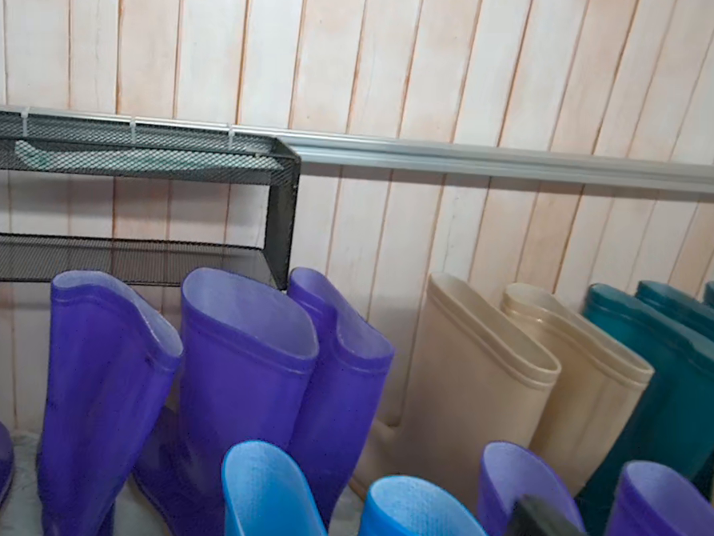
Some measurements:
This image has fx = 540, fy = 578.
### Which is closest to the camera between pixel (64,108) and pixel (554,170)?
Pixel (64,108) is closer.

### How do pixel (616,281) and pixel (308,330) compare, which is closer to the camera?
Looks like pixel (308,330).

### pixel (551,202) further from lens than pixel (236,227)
Yes

